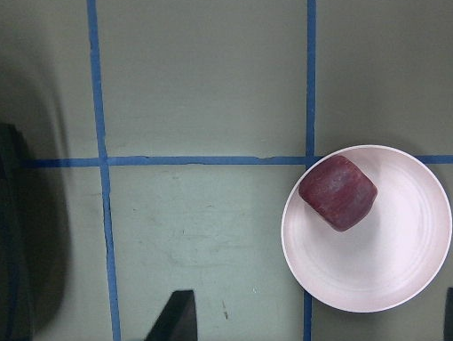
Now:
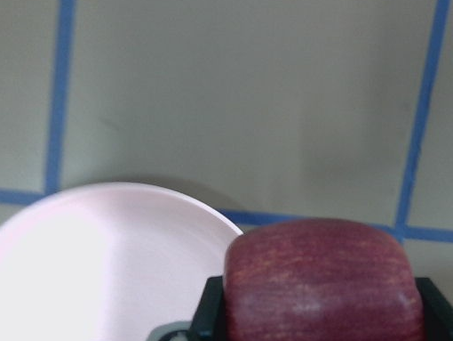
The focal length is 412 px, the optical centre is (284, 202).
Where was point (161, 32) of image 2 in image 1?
[367, 86]
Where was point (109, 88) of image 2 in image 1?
[342, 121]
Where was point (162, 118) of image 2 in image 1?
[372, 133]
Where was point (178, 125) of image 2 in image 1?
[380, 136]
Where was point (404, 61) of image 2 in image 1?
out of view
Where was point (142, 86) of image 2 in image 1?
[359, 117]
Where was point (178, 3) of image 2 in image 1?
[375, 68]
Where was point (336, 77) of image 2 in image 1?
out of view
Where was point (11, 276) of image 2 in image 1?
[301, 230]
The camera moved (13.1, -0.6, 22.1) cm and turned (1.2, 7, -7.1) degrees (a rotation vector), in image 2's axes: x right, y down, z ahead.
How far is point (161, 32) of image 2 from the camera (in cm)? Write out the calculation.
In image 1: (367, 86)
Lens distortion: small
With the camera's turn undone = (367, 86) rotated by (-1.2, -7, 7.1) degrees = (328, 105)
Disparity in x = 328 - 161 = 167 px
Pixels from centre = 328 - 284 = 44 px
Depth = (focal length × move right - pixels from centre × move ahead) / disparity = (412 × 13.1 - 44 × 22.1) / 167 = (5397.2 - 972.4) / 167 = 4424.8 / 167 = 26.5 cm
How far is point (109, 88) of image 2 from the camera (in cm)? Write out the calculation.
In image 1: (342, 121)
Lens distortion: small
With the camera's turn undone = (342, 121) rotated by (-1.2, -7, 7.1) degrees = (300, 135)
Disparity in x = 300 - 109 = 191 px
Pixels from centre = 300 - 284 = 16 px
Depth = (focal length × move right - pixels from centre × move ahead) / disparity = (412 × 13.1 - 16 × 22.1) / 191 = (5397.2 - 353.6) / 191 = 5043.6 / 191 = 26.4 cm
